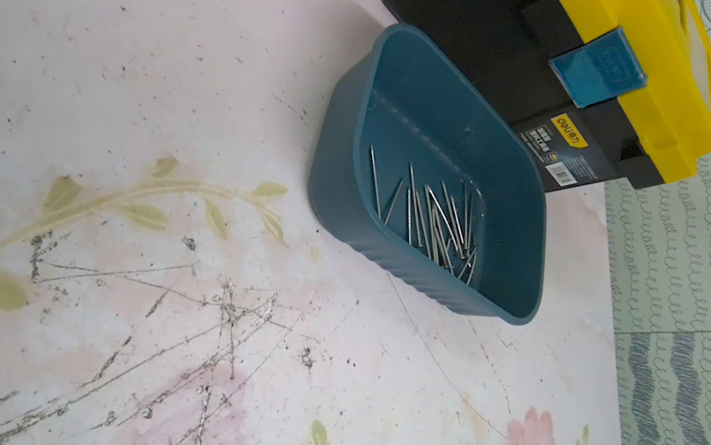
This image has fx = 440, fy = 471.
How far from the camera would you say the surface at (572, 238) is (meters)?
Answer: 0.647 meters
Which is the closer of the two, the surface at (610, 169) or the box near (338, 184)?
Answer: the box near (338, 184)
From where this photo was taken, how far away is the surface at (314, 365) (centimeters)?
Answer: 30.4 centimeters
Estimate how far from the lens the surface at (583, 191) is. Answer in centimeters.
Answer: 70.4 centimeters
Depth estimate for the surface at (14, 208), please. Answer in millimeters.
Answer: 199 millimeters
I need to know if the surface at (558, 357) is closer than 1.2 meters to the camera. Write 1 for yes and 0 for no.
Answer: 1
